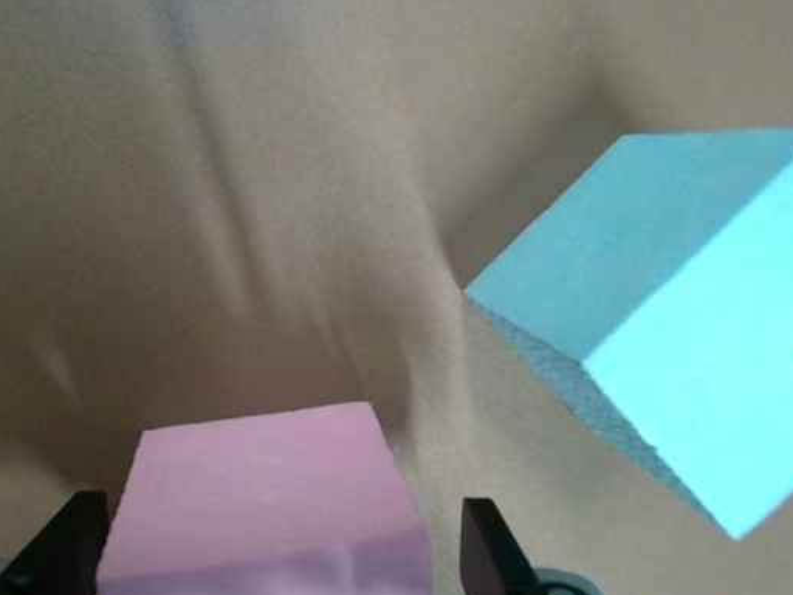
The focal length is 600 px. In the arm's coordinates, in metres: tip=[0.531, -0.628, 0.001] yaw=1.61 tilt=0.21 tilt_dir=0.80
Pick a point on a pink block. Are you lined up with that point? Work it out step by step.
Pink block: pixel (264, 527)
Spot straight below the gripper: (283, 509)
Gap right in the image ≈ -0.007 m
Gap up in the image ≈ 0.028 m (measured in the arm's xy plane; from this camera angle, the point appears below the landing spot)
Image right, in the arm's axes = (cos(yaw), sin(yaw)) = (cos(1.61), sin(1.61)) = (-0.039, 0.999)
Image up, in the arm's axes = (-sin(yaw), cos(yaw)) = (-0.999, -0.039)
Move = gap right * image right + gap up * image up = -0.007 * (-0.039, 0.999) + 0.028 * (-0.999, -0.039) = (-0.028, -0.008) m
New position = tip + move = (0.531, -0.628) + (-0.028, -0.008) = (0.503, -0.636) m
Distance to move = sqrt((-0.028)^2 + (-0.008)^2) = 0.029 m
Lined up (within 0.02 m)? 0.029 >= 0.02, so no
